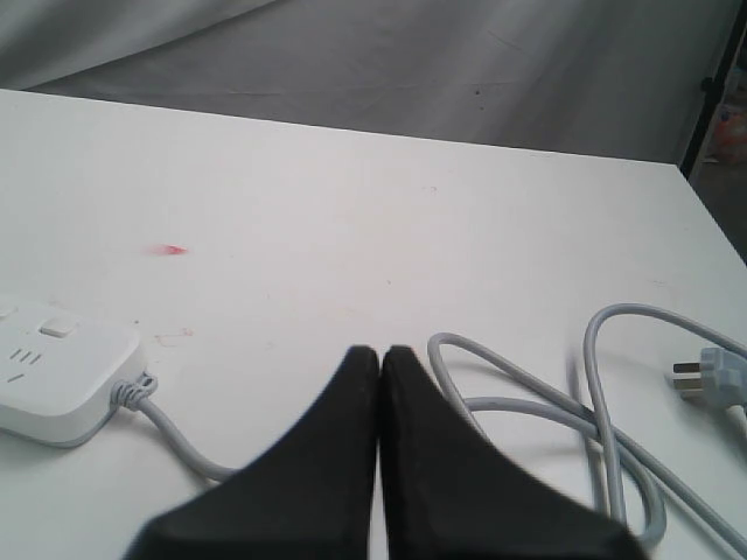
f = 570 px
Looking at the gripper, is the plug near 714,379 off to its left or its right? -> right
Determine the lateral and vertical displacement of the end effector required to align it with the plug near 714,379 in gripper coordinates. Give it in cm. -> 20.6 right / 11.9 down
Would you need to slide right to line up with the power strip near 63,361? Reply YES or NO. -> NO
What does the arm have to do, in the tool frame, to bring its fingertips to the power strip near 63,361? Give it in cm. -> 16.5 left / 8.8 down / 17.3 forward
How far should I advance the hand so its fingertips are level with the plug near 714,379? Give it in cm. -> 19.8
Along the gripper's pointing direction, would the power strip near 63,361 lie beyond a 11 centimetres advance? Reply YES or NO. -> YES
